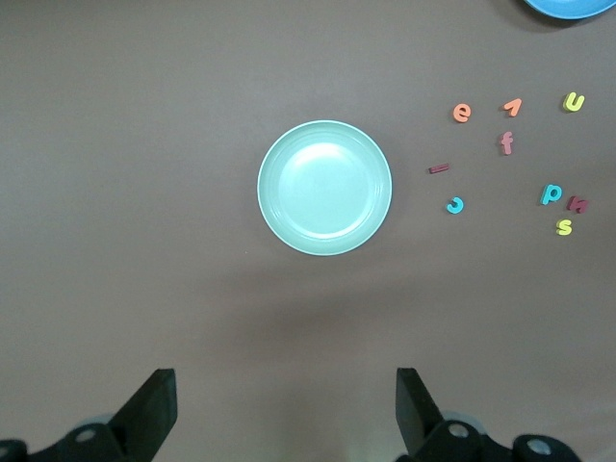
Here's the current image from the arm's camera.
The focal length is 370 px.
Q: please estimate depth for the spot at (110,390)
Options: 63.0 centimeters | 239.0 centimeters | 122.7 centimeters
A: 63.0 centimeters
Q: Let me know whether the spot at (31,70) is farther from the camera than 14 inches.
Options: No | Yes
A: Yes
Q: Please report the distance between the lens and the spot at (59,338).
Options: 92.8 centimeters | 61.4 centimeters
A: 61.4 centimeters
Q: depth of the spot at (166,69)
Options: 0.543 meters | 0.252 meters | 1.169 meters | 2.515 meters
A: 0.543 meters
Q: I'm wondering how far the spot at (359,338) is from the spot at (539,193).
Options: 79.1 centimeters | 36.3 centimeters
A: 36.3 centimeters
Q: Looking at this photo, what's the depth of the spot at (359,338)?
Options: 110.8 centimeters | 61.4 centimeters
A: 61.4 centimeters
